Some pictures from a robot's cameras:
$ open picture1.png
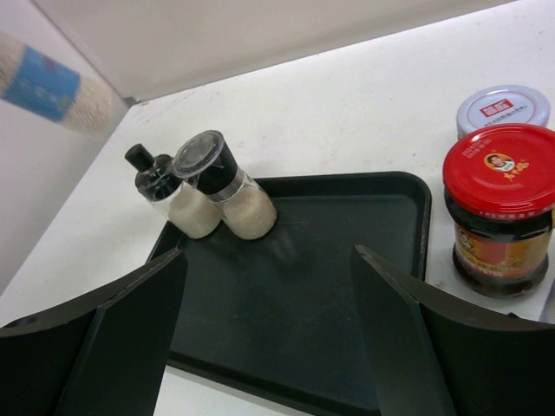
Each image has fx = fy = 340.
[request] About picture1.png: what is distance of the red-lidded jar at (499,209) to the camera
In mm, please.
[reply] Depth: 181 mm.
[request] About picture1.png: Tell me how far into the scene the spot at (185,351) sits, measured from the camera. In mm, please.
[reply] Depth: 372 mm.
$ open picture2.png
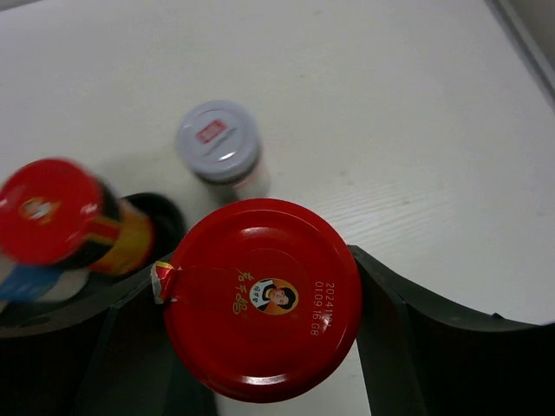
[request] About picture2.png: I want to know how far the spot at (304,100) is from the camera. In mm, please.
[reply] Close to 361 mm.
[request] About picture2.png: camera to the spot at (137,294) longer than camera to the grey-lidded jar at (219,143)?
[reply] no
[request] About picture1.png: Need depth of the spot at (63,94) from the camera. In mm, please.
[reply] It's roughly 337 mm from the lens.
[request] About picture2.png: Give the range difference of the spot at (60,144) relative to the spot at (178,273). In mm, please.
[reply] 256 mm.
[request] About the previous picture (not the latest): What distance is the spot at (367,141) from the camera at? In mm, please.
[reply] Somewhere near 436 mm.
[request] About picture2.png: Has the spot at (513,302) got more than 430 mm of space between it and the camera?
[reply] no
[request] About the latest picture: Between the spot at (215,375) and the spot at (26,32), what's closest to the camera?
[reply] The spot at (215,375) is in front.
